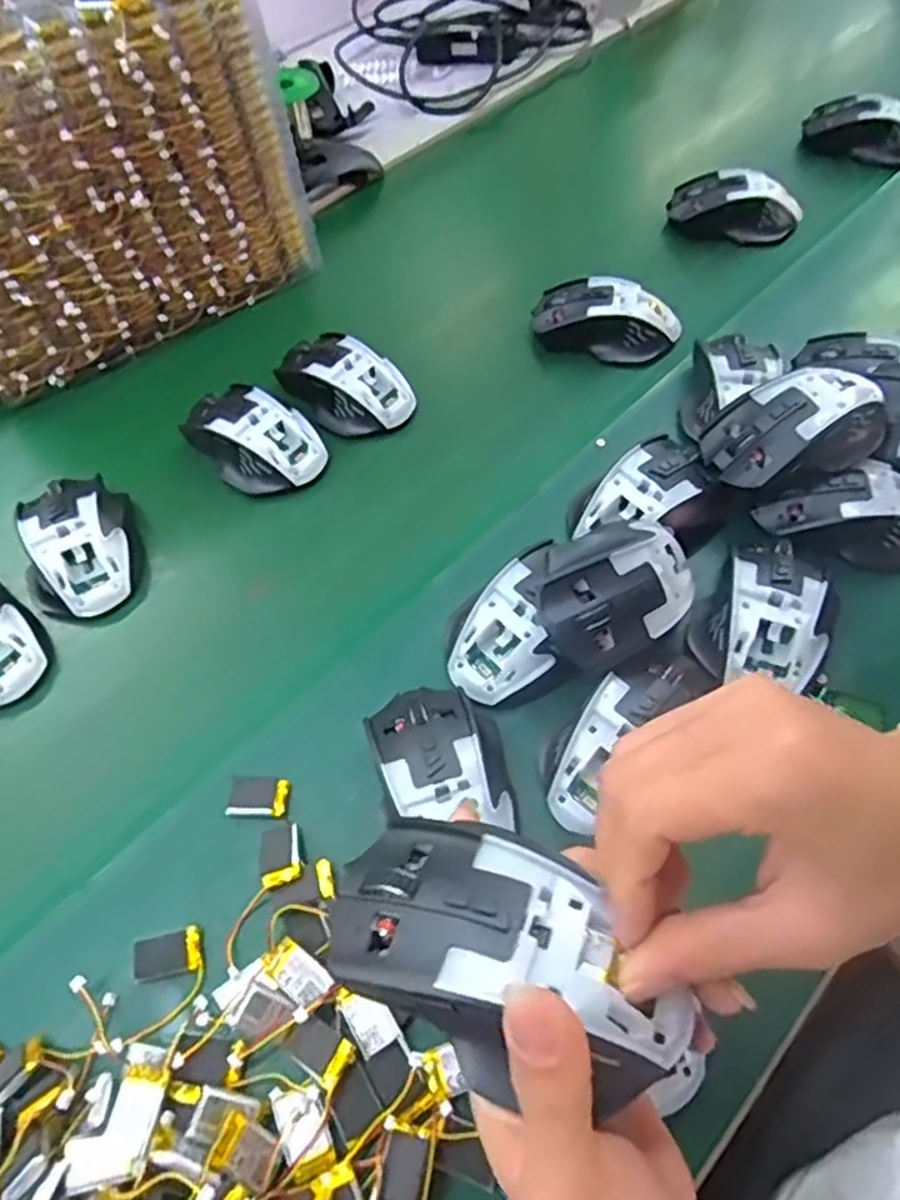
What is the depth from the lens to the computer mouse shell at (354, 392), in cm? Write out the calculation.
Edge pixels: (303, 341), (394, 431)
Actual span across the view ≈ 9.9 cm
Span in the image = √((394 − 303)² + (431 − 341)²) = 128 px
Focal length ≈ 740 px
Distance = focal length × actual span / span in the image = 740 × 9.9 / 128 = 57.2 cm
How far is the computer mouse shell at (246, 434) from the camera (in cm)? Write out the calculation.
Edge pixels: (210, 394), (296, 490)
Actual span across the view ≈ 9.5 cm
Span in the image = √((296 − 210)² + (490 − 394)²) = 129 px
Distance = focal length × actual span / span in the image = 740 × 9.5 / 129 = 54.5 cm
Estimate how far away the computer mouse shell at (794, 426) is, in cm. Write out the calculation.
Edge pixels: (704, 466), (882, 393)
Actual span across the view ≈ 12.2 cm
Span in the image = √((882 − 704)² + (466 − 393)²) = 192 px
Distance = focal length × actual span / span in the image = 740 × 12.2 / 192 = 47.0 cm
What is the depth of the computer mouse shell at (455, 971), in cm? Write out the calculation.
Edge pixels: (386, 830), (680, 1074)
Actual span across the view ≈ 11.8 cm
Span in the image = √((680 − 386)² + (1074 − 830)²) = 382 px
Distance = focal length × actual span / span in the image = 740 × 11.8 / 382 = 22.9 cm
